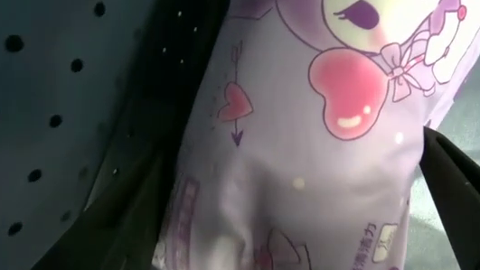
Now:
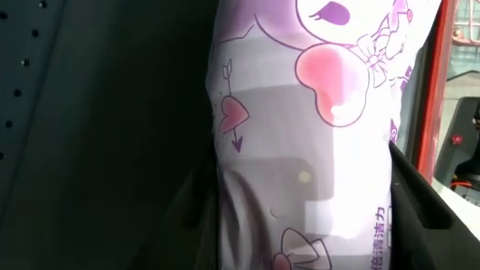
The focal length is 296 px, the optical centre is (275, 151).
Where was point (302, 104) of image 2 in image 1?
moved
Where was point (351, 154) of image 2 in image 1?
moved
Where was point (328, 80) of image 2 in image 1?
moved
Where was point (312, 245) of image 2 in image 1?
moved
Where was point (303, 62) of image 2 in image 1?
moved
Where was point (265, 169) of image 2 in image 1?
moved
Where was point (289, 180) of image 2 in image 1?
moved
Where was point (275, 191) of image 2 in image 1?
moved
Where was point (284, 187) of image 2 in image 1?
moved
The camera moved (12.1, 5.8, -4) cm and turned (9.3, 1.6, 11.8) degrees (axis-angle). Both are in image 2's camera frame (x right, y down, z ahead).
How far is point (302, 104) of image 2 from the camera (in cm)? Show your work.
Same point in image 1: it moved, so can't triangulate
Depth by eye ≈ 9.5 cm
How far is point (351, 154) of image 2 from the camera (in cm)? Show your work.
Same point in image 1: it moved, so can't triangulate
Depth by eye ≈ 9.4 cm
